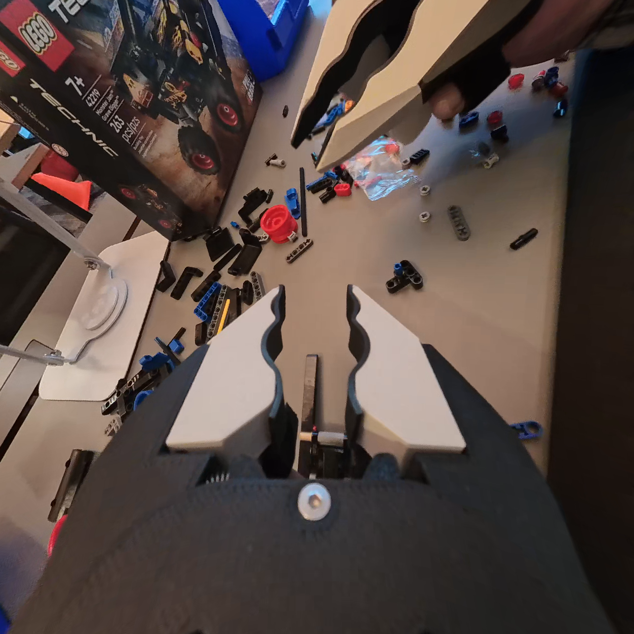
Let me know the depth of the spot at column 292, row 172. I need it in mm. 302
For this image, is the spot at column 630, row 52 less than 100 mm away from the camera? No.
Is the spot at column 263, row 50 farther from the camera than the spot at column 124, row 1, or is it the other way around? spot at column 263, row 50
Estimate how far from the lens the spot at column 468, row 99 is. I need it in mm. 143
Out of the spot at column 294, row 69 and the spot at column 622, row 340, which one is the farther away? spot at column 294, row 69
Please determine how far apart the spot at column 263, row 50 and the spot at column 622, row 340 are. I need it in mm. 510
